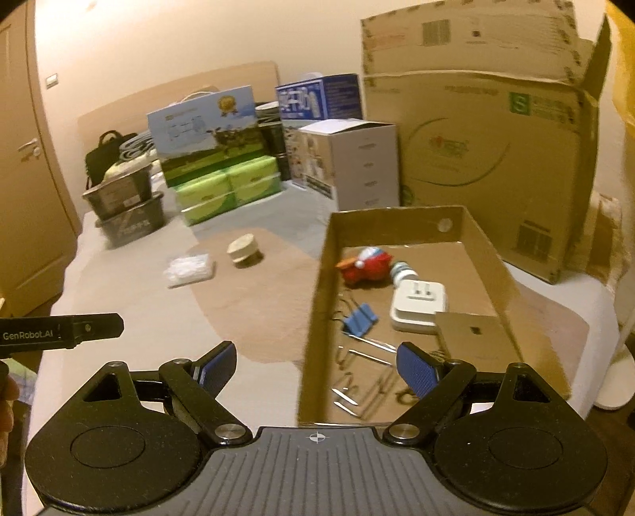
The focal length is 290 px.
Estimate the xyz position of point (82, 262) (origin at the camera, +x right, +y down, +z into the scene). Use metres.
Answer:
(-0.636, -0.032, 0.622)

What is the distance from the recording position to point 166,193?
2.430 ft

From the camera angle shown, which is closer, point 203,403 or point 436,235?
point 203,403

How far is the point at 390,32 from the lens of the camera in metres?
0.362

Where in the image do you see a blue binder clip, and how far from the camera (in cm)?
(360,320), 32.3 cm

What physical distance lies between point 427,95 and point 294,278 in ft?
1.143

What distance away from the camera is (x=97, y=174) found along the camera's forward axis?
122.8 centimetres

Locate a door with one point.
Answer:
[24,179]

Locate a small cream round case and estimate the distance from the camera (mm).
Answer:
(244, 248), 456 mm

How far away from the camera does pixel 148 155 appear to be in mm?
1096

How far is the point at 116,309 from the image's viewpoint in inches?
16.70

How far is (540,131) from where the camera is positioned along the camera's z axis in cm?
25.1

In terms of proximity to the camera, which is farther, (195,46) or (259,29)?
(259,29)

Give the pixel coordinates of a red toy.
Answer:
[367,267]

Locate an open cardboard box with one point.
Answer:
[318, 318]

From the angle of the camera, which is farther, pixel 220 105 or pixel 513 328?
pixel 220 105

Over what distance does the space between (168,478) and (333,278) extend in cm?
35.0

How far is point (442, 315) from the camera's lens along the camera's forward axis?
28.3 cm

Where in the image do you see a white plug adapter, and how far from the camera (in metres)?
(417, 308), 0.303 metres

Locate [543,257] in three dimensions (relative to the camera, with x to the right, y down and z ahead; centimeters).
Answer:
(31.4, -2.5, 32.4)

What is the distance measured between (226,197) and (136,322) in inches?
15.17

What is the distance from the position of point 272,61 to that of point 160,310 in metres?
1.912

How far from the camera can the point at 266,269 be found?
0.460 m
